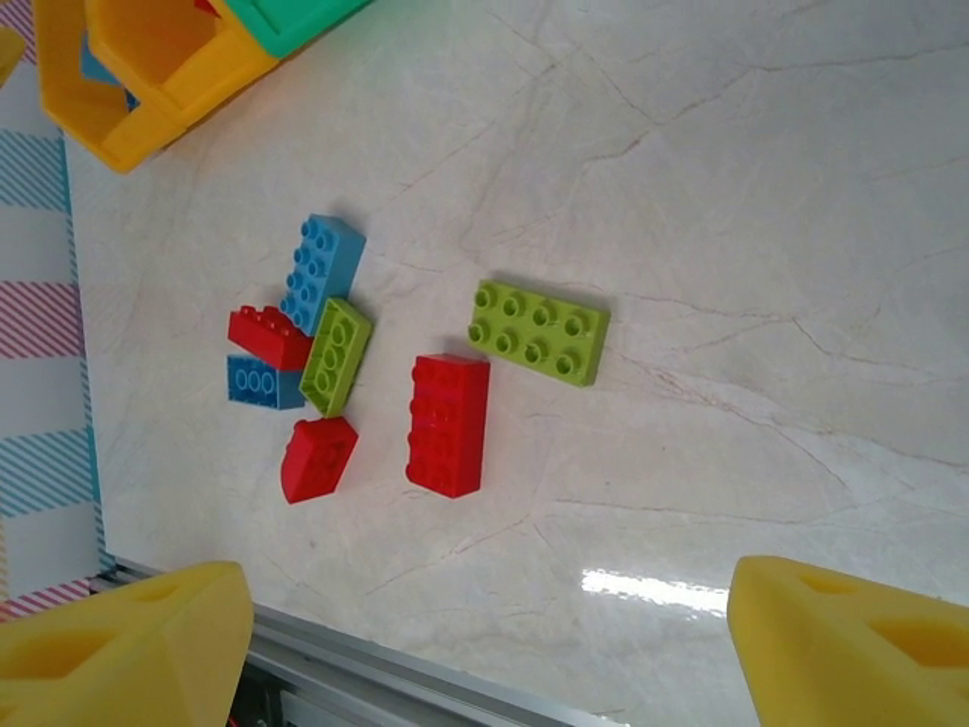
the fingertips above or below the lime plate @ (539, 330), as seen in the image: below
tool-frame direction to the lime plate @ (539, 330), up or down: down
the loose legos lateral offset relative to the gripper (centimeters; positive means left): 9.1
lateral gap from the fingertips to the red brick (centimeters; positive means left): 1.6
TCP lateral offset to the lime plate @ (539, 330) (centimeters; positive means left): -2.4
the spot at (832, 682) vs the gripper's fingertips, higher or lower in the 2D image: lower
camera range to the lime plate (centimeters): 25.2
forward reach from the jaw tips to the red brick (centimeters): 16.9
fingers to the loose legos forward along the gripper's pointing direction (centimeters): 24.5
